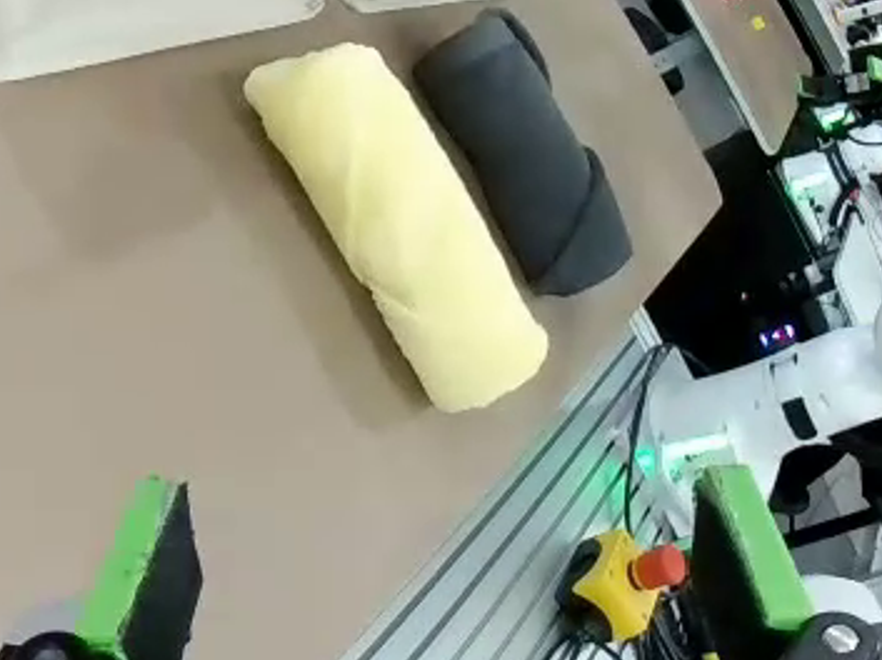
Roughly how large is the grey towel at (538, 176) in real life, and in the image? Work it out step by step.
Real size ≈ 20.1 cm
Edges: (459, 35), (597, 282)
Size in pixels = √((597 - 459)² + (282 - 35)²) = 283 px
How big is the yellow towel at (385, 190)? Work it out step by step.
Real size ≈ 21.1 cm
Edges: (303, 58), (508, 389)
Size in pixels = √((508 - 303)² + (389 - 58)²) = 389 px
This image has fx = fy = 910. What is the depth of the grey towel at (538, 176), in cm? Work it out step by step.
Distance = focal length × real size / size in pixels = 910 × 20.1 / 283 = 64.6 cm
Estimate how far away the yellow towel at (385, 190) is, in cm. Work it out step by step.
Distance = focal length × real size / size in pixels = 910 × 21.1 / 389 = 49.4 cm
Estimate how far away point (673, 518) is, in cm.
96.0
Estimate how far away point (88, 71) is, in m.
0.433
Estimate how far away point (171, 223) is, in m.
0.437
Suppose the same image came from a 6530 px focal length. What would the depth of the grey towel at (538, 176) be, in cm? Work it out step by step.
Distance = focal length × real size / size in pixels = 6530 × 20.1 / 283 = 463.8 cm
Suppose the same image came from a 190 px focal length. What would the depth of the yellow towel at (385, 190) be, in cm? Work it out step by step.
Distance = focal length × real size / size in pixels = 190 × 21.1 / 389 = 10.3 cm
